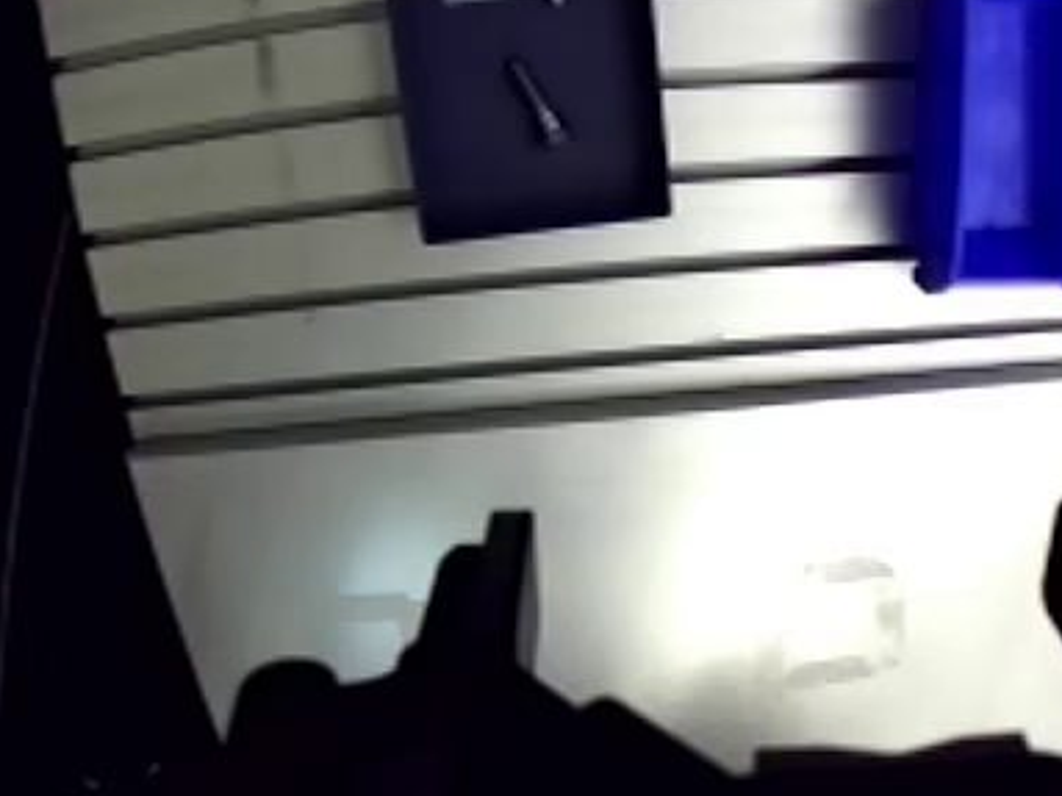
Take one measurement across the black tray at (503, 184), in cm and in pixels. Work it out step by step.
Real span ≈ 12.6 cm
Opposite edges: (398, 60), (652, 35)
Span in the image = √((652 - 398)² + (60 - 35)²) = 255 px
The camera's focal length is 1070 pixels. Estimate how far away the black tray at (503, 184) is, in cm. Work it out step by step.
Depth = focal length · real span / span in the image = 1070 · 12.6 / 255 = 52.9 cm
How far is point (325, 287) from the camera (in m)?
0.557
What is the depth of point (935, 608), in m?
0.650
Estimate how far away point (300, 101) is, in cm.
51.5
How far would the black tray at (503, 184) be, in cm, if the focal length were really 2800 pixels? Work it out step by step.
Depth = focal length · real span / span in the image = 2800 · 12.6 / 255 = 138.4 cm
